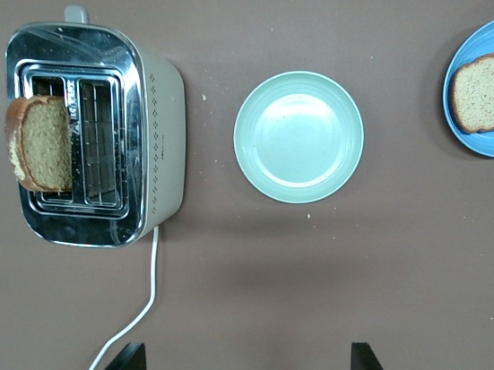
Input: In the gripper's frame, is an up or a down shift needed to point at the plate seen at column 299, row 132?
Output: up
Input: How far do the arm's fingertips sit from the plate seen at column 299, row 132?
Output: about 0.44 m
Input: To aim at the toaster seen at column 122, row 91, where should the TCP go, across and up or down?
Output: 0.15 m left, 0.18 m up
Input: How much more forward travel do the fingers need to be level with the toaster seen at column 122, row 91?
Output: about 0.23 m
